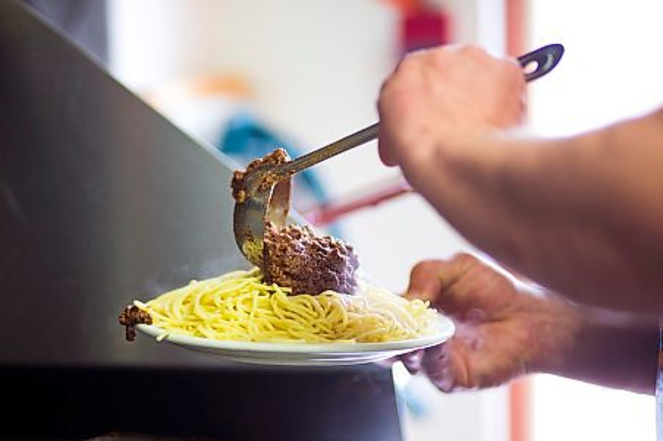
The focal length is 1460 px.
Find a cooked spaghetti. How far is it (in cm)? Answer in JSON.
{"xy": [285, 312], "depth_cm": 121.3}
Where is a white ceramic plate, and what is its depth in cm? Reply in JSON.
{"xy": [307, 349], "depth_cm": 111.4}
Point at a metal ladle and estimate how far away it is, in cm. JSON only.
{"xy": [277, 176], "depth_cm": 120.9}
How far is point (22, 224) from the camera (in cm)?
145.5
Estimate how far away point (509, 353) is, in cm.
146.1
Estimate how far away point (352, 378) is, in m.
1.524
